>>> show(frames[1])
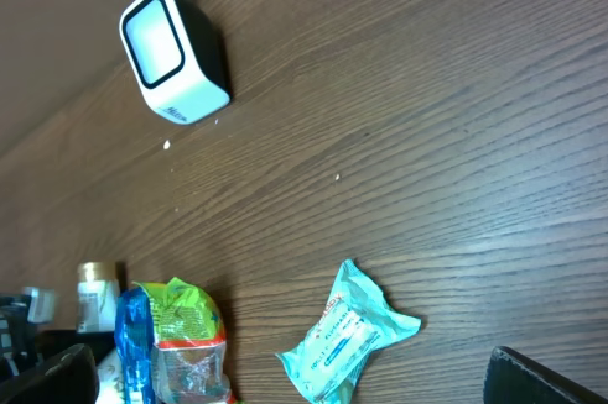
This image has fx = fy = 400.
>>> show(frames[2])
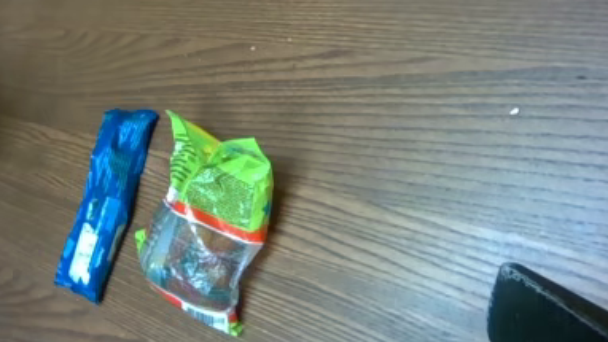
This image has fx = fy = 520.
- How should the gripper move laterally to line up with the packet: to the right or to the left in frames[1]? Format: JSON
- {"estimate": "left"}
